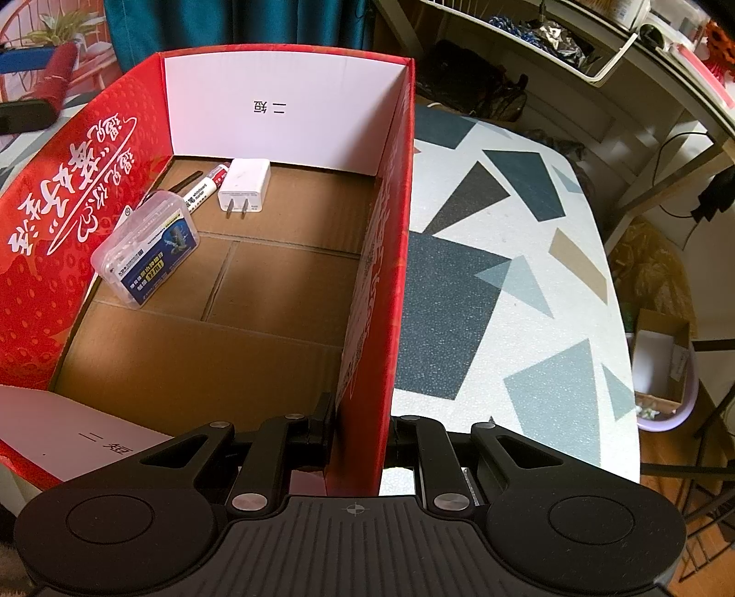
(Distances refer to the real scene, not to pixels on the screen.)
Q1. Measure how far point (182,370) and point (233,36) are from each other.
A1. 503mm

Q2. Is point (581,212) at a shallower depth than point (476,534)?
A2. no

Q3. please estimate depth for point (299,574)
A3. 39mm

Q4. Point (492,111) is how far from the camera?
A4. 791mm

Q5. Depth order question: does point (182,370) come after point (217,272) going away from the camera?
A5. no

Q6. Point (233,36) is how far from the camera?
A6. 374mm

Q7. If I drew a straight line from point (217,272) to point (581,212), how long would it be?
A7. 407mm

Q8. Estimate how far point (299,574) lies from point (492,111) in the physical scene.
A8. 1063mm

